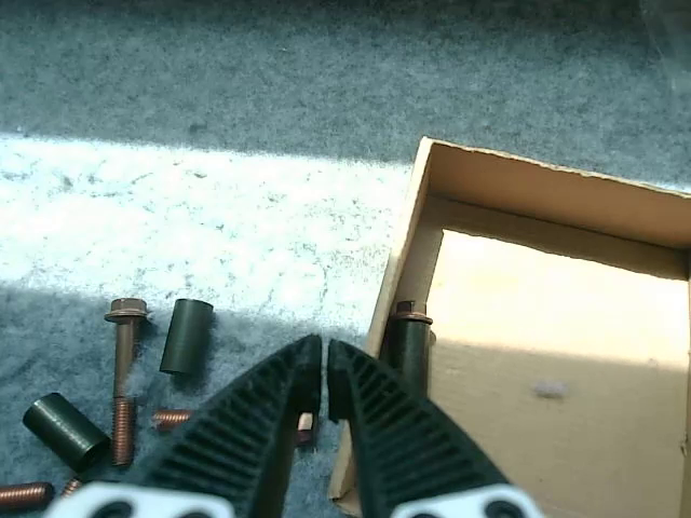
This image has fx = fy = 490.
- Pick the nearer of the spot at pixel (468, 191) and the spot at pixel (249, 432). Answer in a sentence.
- I'd say the spot at pixel (249, 432).
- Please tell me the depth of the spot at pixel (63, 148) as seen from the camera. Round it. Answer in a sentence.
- That's 28 centimeters.
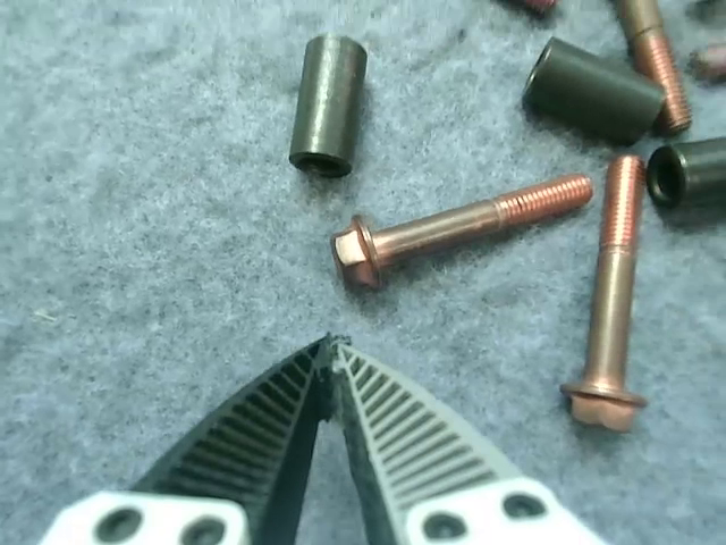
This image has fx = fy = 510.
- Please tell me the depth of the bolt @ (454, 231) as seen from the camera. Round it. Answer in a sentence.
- That's 14 centimeters.
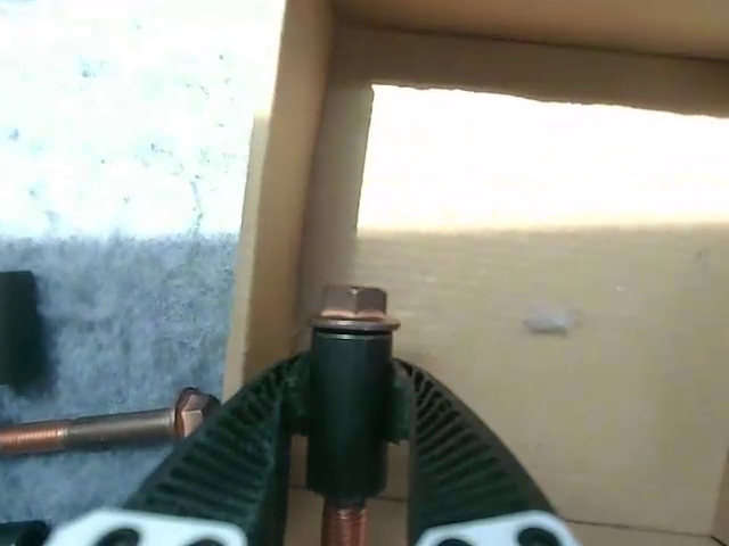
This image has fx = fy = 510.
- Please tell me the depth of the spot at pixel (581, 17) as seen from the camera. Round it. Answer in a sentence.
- That's 14 centimeters.
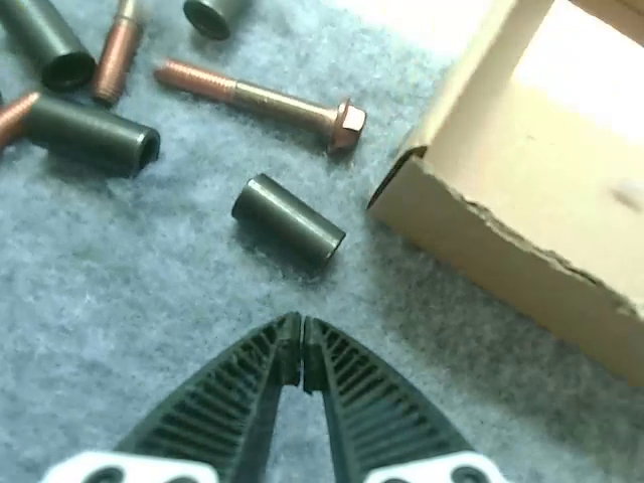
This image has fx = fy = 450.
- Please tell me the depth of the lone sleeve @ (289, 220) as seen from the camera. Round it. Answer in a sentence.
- That's 14 centimeters.
